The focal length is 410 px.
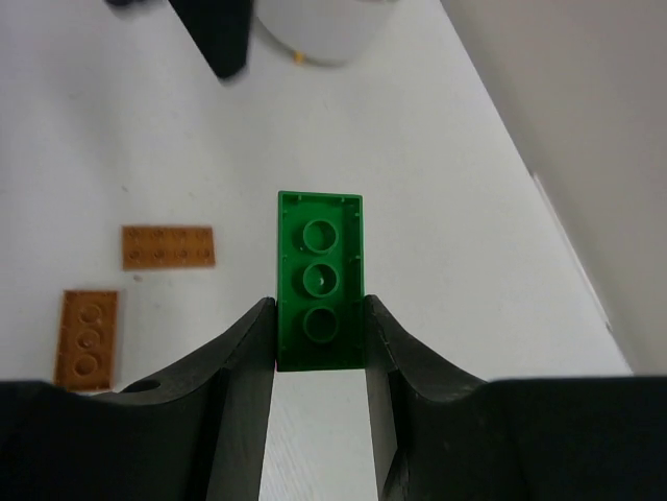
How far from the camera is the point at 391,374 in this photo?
8.0 cm

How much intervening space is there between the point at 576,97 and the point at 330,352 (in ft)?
1.737

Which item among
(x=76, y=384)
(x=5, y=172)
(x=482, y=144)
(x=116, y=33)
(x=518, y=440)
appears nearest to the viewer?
(x=518, y=440)

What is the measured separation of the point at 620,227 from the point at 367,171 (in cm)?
33.6

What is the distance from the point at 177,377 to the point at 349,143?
0.372m

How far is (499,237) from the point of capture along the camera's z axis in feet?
1.556

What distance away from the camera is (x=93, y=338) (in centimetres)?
25.9

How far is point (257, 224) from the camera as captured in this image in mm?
346

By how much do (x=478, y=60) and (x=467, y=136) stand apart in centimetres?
16.3

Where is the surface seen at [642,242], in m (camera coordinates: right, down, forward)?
(0.368, -0.013, 0.489)

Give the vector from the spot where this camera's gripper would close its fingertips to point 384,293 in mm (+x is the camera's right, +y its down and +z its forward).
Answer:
(49, 18, 228)

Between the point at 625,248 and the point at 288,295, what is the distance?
0.525 m

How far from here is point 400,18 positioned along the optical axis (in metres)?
0.540

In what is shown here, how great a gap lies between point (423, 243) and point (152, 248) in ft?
0.831

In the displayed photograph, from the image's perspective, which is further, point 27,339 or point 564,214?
point 564,214

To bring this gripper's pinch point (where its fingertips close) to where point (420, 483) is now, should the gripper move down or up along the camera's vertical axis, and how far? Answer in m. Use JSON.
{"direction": "down", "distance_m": 0.016}

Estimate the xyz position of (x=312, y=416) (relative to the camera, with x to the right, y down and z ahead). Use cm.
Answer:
(-1.8, 12.3, 31.0)

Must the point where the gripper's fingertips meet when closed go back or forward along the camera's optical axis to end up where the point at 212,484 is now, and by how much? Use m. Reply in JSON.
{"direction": "back", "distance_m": 0.078}

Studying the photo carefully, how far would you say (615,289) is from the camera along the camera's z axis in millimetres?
527

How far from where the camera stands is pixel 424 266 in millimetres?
410

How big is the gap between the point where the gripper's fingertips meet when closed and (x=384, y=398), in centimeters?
6.8

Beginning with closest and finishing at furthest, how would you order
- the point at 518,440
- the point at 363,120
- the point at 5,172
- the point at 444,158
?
the point at 518,440 → the point at 5,172 → the point at 363,120 → the point at 444,158

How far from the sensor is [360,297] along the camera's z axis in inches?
5.72

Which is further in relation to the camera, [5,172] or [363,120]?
[363,120]

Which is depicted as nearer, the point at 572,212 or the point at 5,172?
the point at 5,172

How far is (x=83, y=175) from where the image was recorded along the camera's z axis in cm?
29.9

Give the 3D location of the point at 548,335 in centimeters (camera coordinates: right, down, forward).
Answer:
(23.6, 9.1, 45.4)
